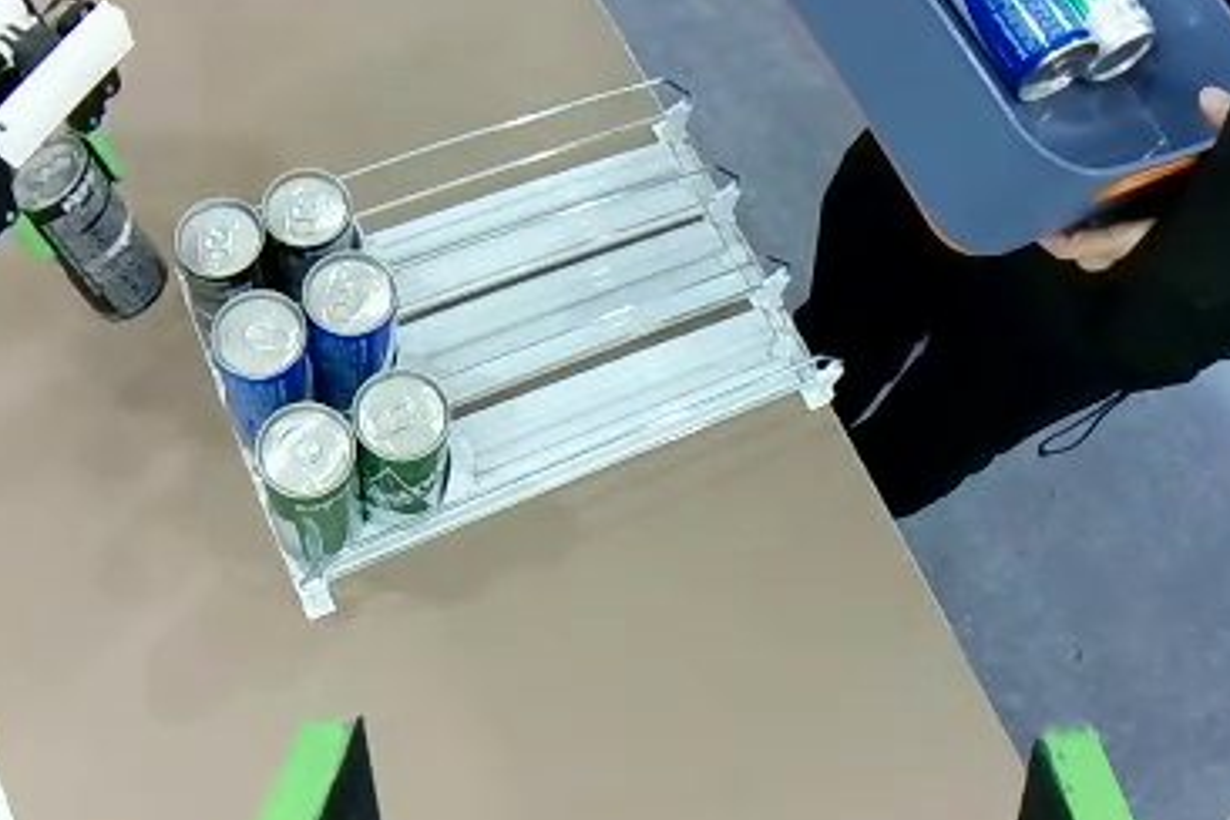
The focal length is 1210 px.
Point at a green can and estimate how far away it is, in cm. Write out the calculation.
Pixel: (300, 448)
Endpoints: (263, 487), (354, 487)
Size in pixels = 354 - 263 = 91 px
True size ≈ 4.7 cm
Depth = focal length × true size / size in pixels = 1210 × 4.7 / 91 = 62.5 cm
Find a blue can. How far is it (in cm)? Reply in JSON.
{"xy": [257, 337], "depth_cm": 61.5}
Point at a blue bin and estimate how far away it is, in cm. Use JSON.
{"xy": [1003, 173], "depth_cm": 54.2}
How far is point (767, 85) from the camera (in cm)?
205.2
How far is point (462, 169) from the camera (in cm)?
84.1
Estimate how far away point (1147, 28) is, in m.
0.597
